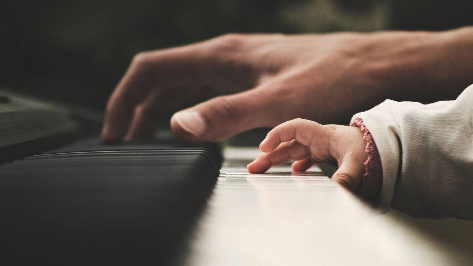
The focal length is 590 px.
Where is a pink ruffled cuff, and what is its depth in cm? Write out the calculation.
Pixel: (369, 165)
Opposite edges: (362, 120), (373, 198)
Apparent size = sqrt((373 - 362)^2 + (198 - 120)^2) = 79 px
Physical size: about 4.9 cm
Depth = focal length * physical size / apparent size = 590 * 4.9 / 79 = 36.6 cm
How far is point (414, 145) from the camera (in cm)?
37.1
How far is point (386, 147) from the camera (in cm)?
37.0
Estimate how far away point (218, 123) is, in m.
0.459
